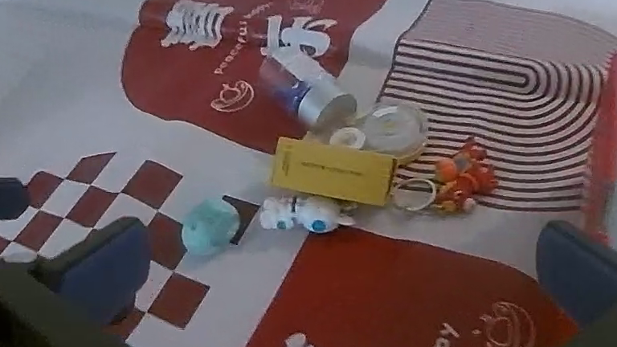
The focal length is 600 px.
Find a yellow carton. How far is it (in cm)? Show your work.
Location: (316, 169)
Opposite edges: (274, 162), (391, 183)
Size in pixels = √((391 - 274)² + (183 - 162)²) = 119 px
Real size ≈ 7.1 cm
Distance = focal length · real size / size in pixels = 600 · 7.1 / 119 = 35.8 cm
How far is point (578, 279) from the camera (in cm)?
10.4
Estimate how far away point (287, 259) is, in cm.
34.9
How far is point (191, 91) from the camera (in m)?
0.465
